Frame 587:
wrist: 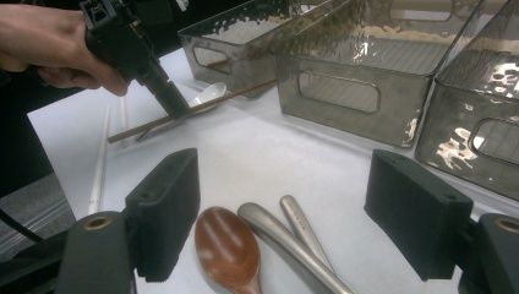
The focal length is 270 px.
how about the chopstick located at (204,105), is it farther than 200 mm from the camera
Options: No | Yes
Yes
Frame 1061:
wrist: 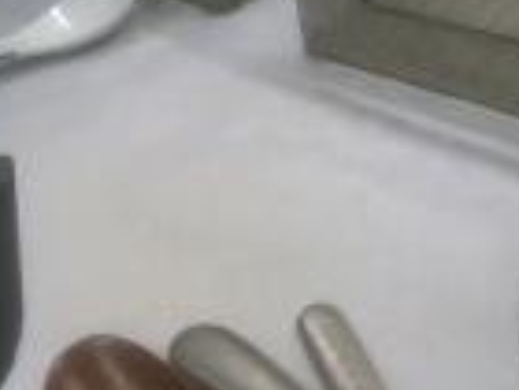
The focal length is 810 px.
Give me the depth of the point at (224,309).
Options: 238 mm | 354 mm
238 mm
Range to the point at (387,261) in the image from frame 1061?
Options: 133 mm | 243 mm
243 mm
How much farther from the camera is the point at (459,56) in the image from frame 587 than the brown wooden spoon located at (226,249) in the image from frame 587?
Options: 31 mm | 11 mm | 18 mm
31 mm
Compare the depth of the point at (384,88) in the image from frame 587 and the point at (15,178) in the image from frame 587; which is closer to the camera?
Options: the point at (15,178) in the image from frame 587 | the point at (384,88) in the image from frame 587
the point at (384,88) in the image from frame 587
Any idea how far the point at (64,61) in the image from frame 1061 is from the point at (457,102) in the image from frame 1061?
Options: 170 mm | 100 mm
170 mm
